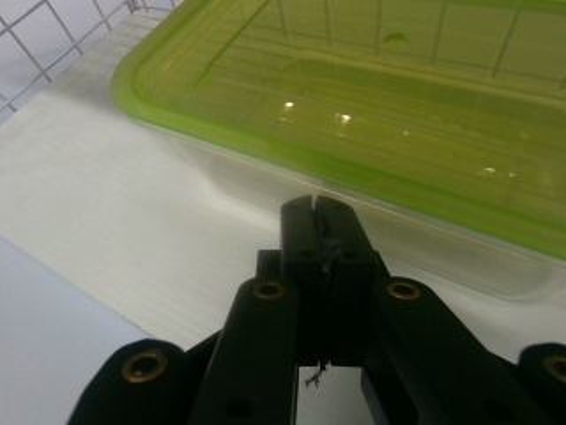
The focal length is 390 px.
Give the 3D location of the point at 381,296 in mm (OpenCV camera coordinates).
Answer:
(18, 16, 73)

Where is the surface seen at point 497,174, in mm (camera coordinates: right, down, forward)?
(77, -14, 139)

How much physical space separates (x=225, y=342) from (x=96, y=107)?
6.80 inches

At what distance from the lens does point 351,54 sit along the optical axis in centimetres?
19.2

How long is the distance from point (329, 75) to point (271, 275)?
0.446 feet

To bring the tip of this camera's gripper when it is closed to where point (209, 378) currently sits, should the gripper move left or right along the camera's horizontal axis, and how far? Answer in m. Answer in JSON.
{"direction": "left", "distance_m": 0.017}

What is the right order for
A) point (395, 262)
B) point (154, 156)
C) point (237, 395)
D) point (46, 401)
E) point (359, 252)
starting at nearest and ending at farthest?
1. point (237, 395)
2. point (359, 252)
3. point (395, 262)
4. point (46, 401)
5. point (154, 156)

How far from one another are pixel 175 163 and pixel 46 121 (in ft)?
0.272

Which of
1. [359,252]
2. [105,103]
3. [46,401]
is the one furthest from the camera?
[105,103]

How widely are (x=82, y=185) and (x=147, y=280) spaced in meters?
0.060

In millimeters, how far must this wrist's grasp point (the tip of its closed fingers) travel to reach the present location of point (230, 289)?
33

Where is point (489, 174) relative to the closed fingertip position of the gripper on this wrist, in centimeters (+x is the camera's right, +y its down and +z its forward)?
(6.8, -2.2, 2.7)

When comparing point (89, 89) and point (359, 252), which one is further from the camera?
point (89, 89)

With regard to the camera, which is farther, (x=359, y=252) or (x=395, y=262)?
(x=395, y=262)

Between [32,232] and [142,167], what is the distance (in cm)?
5.1

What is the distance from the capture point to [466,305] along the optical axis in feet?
0.372

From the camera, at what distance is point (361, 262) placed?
7.7 cm

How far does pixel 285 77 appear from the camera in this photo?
0.627ft

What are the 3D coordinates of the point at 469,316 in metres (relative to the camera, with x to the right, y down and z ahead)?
(0.054, 0.030, 0.112)

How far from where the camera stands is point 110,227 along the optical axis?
148 mm

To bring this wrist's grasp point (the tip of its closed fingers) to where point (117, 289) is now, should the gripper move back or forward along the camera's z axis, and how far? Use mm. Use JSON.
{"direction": "forward", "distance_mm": 21}

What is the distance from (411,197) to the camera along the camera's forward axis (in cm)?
7.1

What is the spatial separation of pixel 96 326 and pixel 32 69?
0.646 feet

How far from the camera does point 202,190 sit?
15.2cm

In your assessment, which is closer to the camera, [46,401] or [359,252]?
[359,252]

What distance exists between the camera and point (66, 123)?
18.7cm

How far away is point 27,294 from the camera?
15.4 cm
